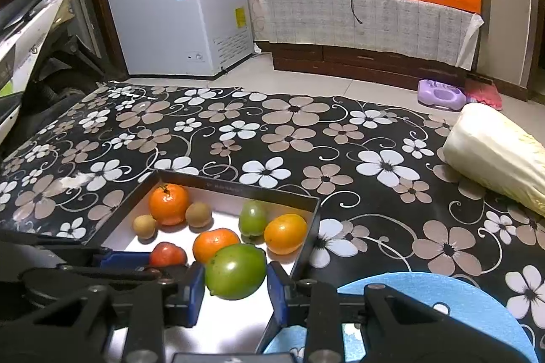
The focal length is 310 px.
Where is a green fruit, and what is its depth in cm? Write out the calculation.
Position in the image: (237, 270)
Edge pixels: (235, 244), (235, 299)
Apparent size = 299 - 244 = 55 px
Physical size ~ 2.6 cm
Distance from the camera = focal length * physical size / apparent size = 310 * 2.6 / 55 = 14.7 cm
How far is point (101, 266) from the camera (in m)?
0.21
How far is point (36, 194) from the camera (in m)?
0.41
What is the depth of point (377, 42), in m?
1.39
